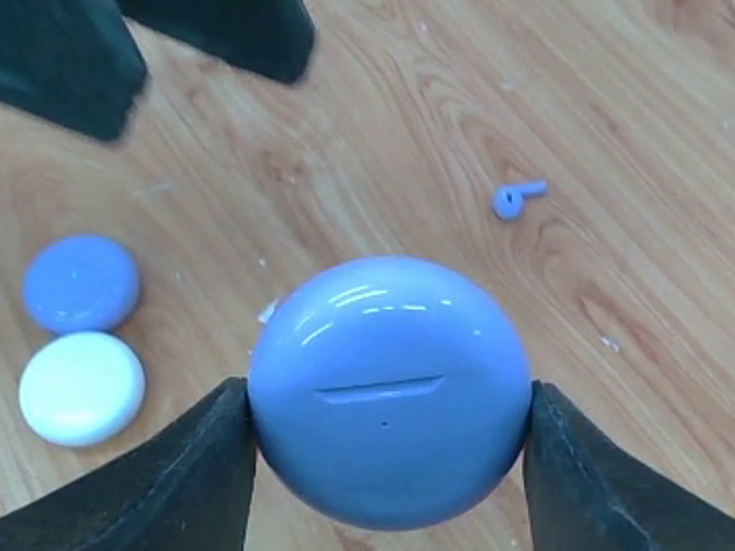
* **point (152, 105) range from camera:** 439mm
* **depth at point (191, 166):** 418mm
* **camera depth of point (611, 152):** 427mm
